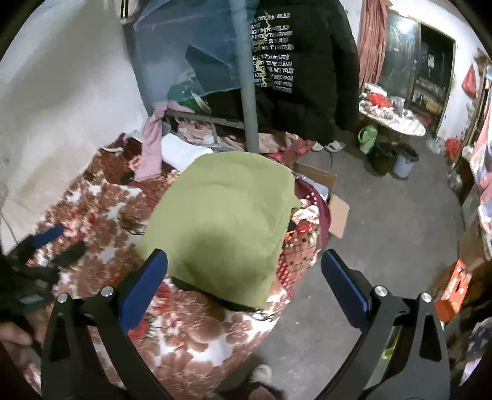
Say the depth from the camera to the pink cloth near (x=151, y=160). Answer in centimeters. I'd estimate 90.5 centimeters.
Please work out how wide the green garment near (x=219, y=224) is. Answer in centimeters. Around 33.6 centimeters, I'd say.
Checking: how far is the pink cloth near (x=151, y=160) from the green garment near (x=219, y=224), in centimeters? About 69.2 centimeters, straight-line.
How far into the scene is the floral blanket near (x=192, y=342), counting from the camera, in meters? Looks like 0.399 meters.
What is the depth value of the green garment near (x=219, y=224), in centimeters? The depth is 44.1 centimeters.
